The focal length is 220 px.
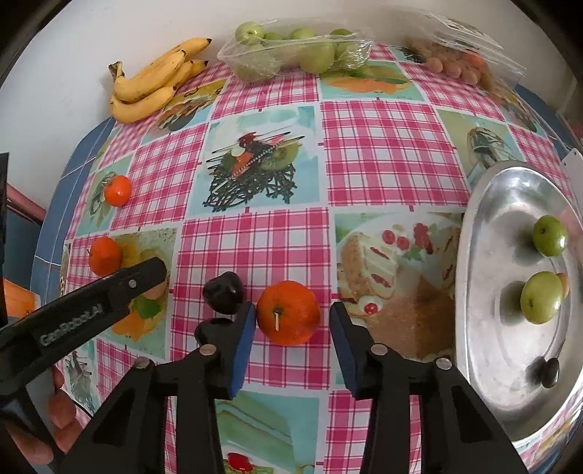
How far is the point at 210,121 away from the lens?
0.685 feet

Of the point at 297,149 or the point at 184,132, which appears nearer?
the point at 297,149

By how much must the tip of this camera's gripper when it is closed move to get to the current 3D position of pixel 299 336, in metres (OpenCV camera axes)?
(0.004, 0.008, -0.019)

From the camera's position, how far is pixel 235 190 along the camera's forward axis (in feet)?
0.567

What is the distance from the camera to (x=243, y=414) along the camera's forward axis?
120 millimetres

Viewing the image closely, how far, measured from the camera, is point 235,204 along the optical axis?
16.8 cm

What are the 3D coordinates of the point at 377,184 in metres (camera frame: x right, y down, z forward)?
(0.064, -0.048, 0.151)

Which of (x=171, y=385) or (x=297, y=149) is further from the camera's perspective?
(x=297, y=149)

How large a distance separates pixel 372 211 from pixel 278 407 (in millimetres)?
146

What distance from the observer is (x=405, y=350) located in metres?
0.115

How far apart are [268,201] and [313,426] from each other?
162 millimetres

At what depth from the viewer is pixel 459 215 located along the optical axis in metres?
0.131

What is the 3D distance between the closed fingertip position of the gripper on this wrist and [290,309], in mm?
20

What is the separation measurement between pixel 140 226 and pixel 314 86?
23.4 cm

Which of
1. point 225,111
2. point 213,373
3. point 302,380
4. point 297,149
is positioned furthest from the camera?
point 225,111

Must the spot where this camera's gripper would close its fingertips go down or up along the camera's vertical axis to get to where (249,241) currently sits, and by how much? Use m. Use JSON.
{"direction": "up", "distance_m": 0.043}

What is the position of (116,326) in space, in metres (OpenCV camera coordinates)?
(-0.169, 0.074, 0.160)

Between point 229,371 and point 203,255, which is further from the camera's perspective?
point 203,255

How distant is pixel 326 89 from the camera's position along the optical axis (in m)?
0.190

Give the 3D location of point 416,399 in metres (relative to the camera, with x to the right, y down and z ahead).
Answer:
(0.081, 0.096, 0.103)

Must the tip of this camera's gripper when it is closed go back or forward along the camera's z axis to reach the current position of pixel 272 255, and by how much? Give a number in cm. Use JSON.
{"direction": "forward", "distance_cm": 2.1}

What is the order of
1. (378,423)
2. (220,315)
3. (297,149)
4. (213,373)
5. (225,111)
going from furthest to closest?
1. (225,111)
2. (297,149)
3. (220,315)
4. (213,373)
5. (378,423)

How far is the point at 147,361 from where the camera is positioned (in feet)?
0.210

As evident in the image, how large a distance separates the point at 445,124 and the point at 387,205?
0.407ft

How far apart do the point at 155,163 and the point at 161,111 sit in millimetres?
130

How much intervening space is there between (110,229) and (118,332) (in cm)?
11.9

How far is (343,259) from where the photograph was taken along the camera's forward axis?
0.140 meters
